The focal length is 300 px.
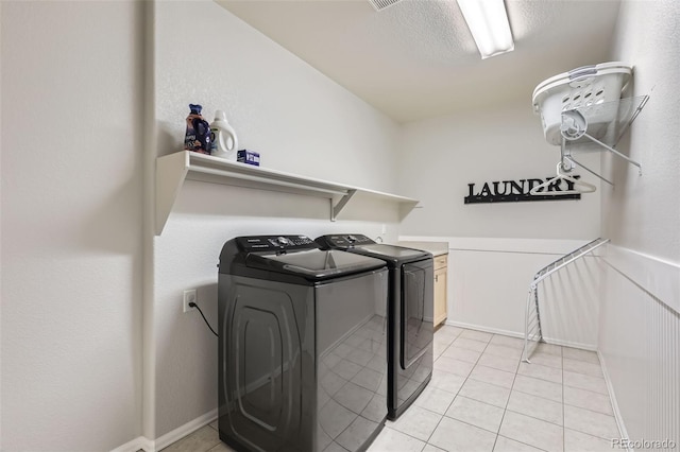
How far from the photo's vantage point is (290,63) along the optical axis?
7.95 feet

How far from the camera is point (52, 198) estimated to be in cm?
133

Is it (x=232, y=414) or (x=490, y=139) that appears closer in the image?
(x=232, y=414)

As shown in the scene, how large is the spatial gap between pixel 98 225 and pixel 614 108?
106 inches

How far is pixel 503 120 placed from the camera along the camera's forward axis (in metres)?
3.35

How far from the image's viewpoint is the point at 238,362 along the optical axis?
63.1 inches

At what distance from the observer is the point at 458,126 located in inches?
143

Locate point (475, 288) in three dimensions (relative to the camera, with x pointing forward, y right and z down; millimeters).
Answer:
(3461, 1548, 710)

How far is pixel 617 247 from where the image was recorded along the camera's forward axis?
74.4 inches

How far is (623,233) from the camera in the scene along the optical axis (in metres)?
1.78

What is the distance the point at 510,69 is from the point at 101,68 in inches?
115

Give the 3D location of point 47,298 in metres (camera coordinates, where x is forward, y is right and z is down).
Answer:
(1.31, -1.27, 0.32)

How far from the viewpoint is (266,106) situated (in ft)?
7.22

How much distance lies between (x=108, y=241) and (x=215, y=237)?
0.52 meters

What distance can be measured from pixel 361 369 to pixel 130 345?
3.96ft

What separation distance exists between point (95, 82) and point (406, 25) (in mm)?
1885

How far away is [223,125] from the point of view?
166 cm

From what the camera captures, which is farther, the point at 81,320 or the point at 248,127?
the point at 248,127

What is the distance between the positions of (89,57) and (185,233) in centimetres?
94

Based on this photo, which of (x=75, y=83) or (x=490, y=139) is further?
(x=490, y=139)

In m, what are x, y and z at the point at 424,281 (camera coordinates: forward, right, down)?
(2.18, 0.61, 0.40)

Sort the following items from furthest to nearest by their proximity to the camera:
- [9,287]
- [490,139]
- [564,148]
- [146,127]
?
[490,139]
[564,148]
[146,127]
[9,287]

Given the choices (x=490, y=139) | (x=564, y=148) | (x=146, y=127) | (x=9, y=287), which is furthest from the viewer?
(x=490, y=139)
